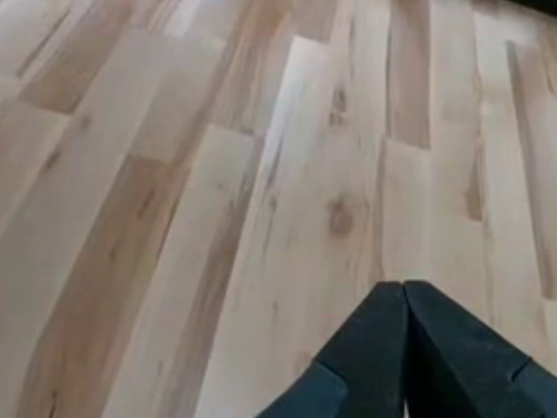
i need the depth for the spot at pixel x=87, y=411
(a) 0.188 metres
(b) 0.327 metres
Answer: (b) 0.327 metres
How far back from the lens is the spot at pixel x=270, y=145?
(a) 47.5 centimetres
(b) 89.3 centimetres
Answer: (a) 47.5 centimetres
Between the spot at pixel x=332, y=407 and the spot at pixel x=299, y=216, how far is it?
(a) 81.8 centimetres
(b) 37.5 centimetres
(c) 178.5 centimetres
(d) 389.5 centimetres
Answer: (b) 37.5 centimetres
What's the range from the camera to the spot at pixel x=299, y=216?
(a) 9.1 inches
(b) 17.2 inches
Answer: (b) 17.2 inches
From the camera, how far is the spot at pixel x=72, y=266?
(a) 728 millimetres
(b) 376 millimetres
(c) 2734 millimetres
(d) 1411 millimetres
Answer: (b) 376 millimetres
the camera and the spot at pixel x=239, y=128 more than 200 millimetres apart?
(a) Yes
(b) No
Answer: (a) Yes
